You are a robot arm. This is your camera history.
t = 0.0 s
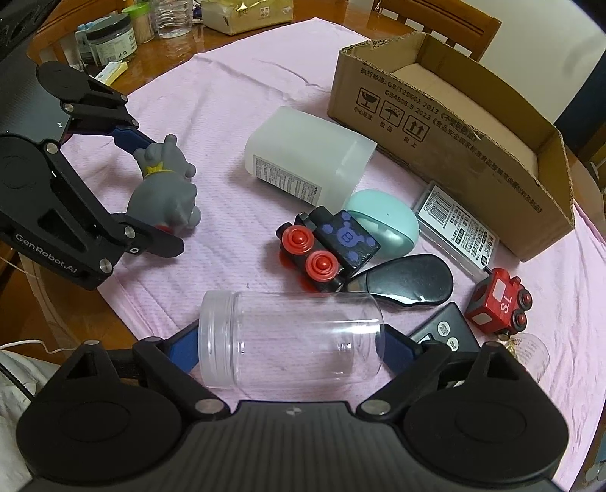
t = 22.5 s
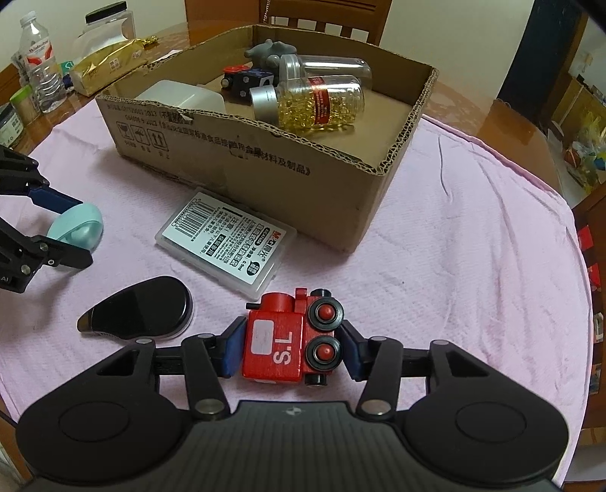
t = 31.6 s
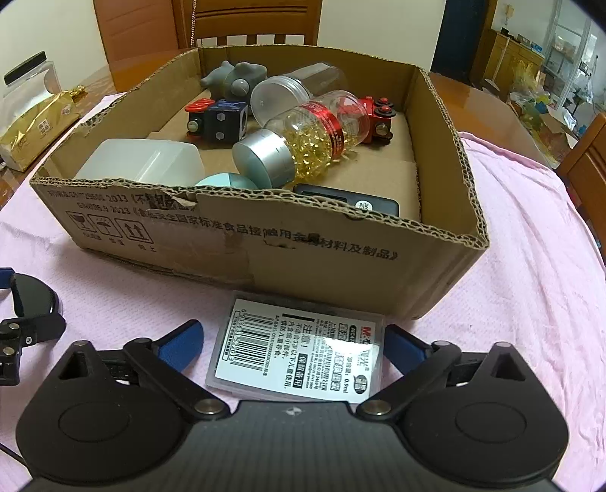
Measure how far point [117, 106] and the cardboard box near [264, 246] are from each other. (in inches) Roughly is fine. Approx. 7 inches
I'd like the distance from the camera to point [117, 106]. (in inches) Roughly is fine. Approx. 7 inches
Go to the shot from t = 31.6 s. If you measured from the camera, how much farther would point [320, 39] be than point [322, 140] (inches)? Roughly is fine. Approx. 52 inches
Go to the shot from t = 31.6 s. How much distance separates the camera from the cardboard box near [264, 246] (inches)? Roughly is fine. Approx. 5 inches
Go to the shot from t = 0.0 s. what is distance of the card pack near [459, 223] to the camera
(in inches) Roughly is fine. Approx. 8 inches
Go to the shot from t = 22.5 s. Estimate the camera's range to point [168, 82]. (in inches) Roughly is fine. Approx. 8 inches
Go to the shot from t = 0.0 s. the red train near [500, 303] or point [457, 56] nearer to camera The red train near [500, 303]
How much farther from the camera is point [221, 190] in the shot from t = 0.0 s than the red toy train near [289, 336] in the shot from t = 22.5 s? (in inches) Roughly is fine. 3 inches
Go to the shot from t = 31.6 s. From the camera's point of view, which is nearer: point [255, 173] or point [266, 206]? Point [266, 206]
